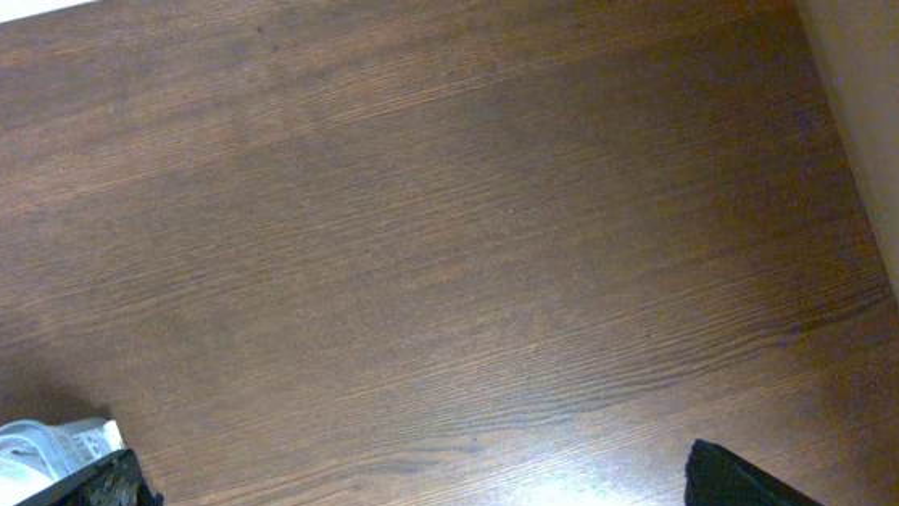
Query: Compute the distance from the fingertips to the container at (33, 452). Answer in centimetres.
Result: 29.2 centimetres
